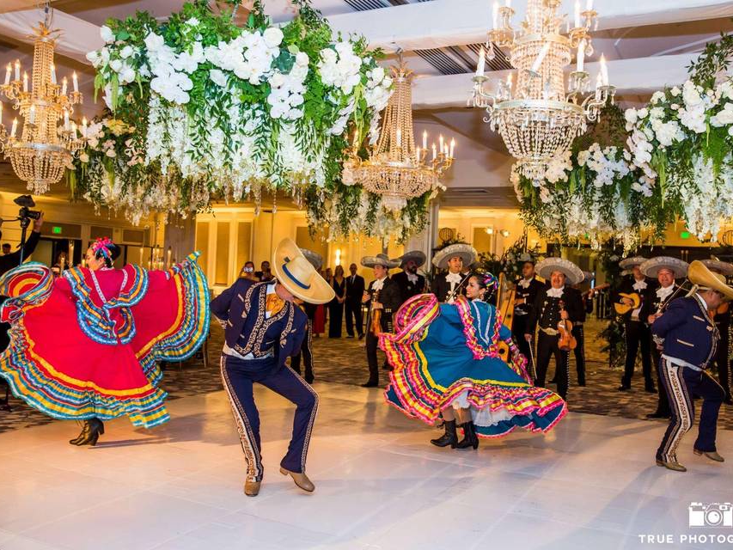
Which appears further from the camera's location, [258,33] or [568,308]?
[568,308]

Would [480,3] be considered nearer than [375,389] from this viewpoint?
Yes

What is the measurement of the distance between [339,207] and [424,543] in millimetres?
6532

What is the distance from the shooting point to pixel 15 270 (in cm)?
544

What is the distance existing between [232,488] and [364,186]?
374 cm

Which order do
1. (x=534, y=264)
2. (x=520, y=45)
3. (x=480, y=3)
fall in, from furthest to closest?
(x=534, y=264), (x=480, y=3), (x=520, y=45)

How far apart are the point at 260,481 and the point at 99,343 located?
5.88 ft

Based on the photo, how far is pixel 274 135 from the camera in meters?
3.76

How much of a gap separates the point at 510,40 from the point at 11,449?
4.58m

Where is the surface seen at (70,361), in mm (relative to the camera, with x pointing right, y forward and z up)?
(-2189, 5378, -638)

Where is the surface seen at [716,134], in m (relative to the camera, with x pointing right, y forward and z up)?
(2.31, 4.76, 0.93)

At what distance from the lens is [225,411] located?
7.18 metres

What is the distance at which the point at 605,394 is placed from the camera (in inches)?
362

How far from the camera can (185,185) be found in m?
8.64

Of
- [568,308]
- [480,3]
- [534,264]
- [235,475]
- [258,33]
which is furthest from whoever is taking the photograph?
[534,264]

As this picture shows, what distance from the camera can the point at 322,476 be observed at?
505cm

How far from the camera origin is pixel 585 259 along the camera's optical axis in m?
21.8

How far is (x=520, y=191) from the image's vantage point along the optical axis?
8320 millimetres

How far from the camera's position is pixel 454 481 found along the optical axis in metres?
5.07

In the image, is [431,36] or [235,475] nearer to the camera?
[235,475]

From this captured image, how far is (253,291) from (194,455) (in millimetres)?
1723

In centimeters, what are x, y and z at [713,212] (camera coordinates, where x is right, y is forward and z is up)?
(262, 544, 47)

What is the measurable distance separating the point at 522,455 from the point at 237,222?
18.9m
